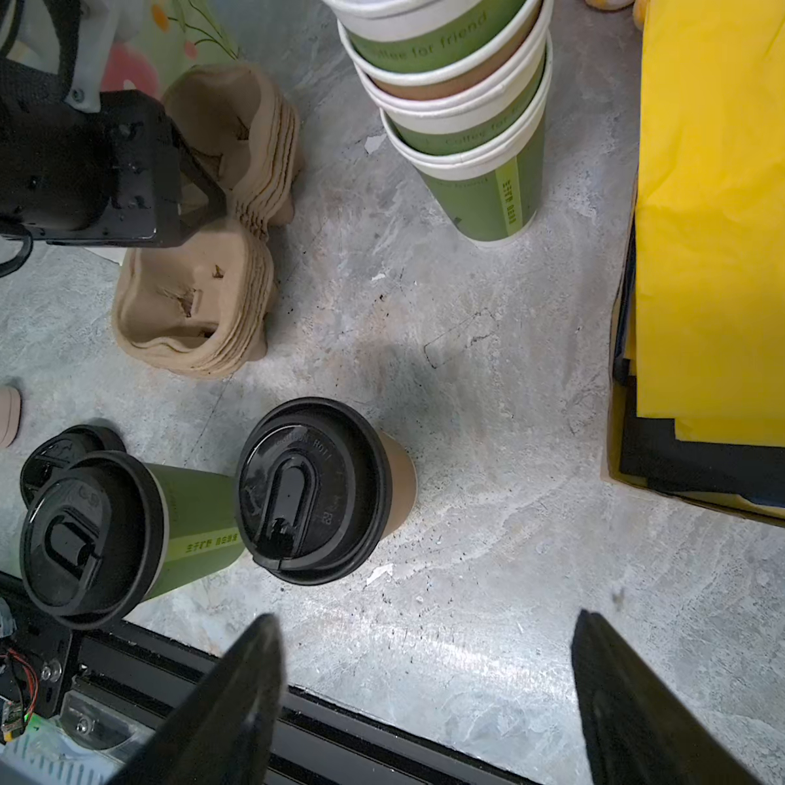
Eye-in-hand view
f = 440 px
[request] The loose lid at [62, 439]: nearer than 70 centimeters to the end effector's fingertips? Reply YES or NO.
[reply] YES
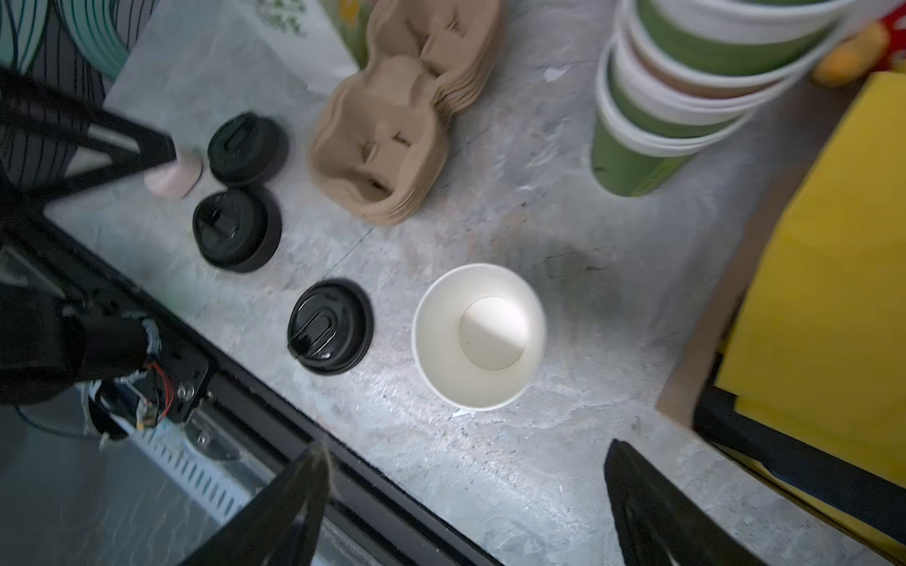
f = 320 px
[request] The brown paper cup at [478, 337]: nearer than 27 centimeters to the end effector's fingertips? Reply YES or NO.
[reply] YES
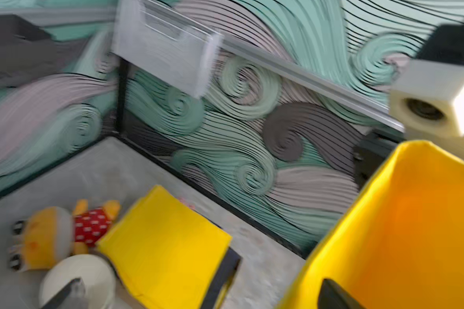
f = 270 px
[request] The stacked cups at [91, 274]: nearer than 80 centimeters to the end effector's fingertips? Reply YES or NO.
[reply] YES
